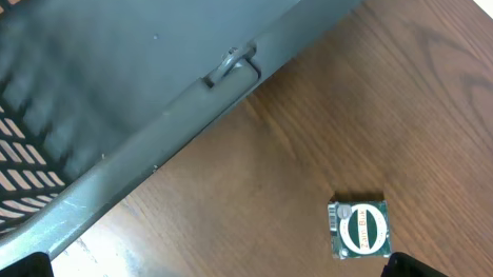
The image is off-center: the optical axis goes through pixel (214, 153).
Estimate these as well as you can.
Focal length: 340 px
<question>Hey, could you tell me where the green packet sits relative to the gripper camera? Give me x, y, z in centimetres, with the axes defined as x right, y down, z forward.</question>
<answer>(16.2, 7.5, 38.5)</answer>
